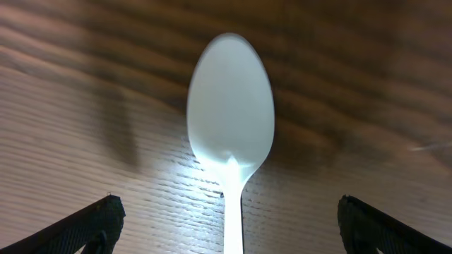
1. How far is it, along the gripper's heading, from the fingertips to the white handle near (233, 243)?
Approximately 15 mm.
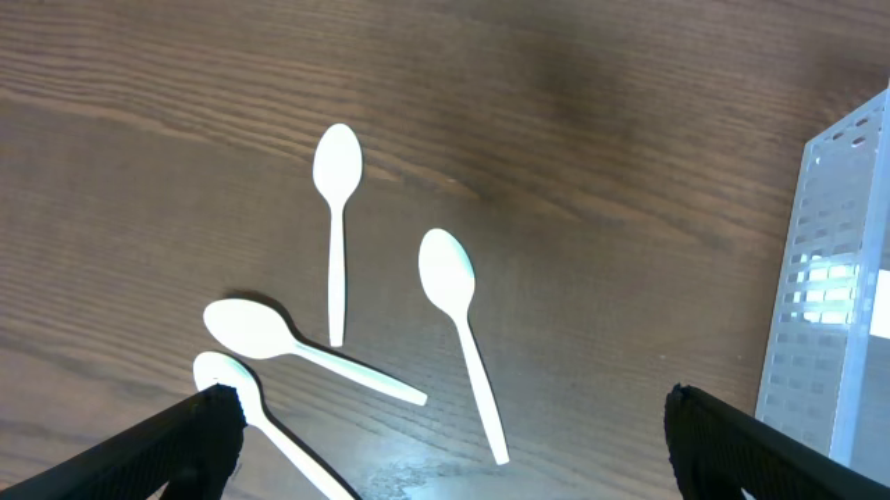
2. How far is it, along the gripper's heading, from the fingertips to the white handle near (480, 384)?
Approximately 171 mm.
